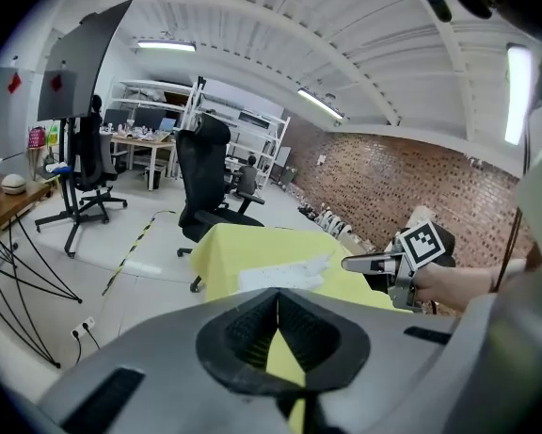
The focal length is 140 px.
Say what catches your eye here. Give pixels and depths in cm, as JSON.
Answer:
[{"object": "strip", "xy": [284, 273], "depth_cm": 33.3}]

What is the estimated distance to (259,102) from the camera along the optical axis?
4.663 metres

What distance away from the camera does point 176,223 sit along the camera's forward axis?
4.878 ft

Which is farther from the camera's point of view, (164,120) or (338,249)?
(164,120)

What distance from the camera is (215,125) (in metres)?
0.767

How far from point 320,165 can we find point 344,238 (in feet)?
8.214

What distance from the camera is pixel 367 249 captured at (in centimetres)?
200.1

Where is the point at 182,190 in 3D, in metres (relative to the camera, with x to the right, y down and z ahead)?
(-1.587, -0.475, 2.298)

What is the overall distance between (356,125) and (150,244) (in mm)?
4500

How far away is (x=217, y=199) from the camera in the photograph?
1.088 m

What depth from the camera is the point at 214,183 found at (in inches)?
38.74

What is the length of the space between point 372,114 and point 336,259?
3.776 m

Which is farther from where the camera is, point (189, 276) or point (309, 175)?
point (309, 175)

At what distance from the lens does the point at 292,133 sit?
6055mm

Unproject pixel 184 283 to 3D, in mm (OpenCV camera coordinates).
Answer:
(-649, 499, 918)

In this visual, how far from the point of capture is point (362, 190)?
8.671 feet

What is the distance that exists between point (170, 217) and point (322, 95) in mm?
3959

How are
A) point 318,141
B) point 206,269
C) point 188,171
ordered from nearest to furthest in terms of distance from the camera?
point 206,269 < point 188,171 < point 318,141
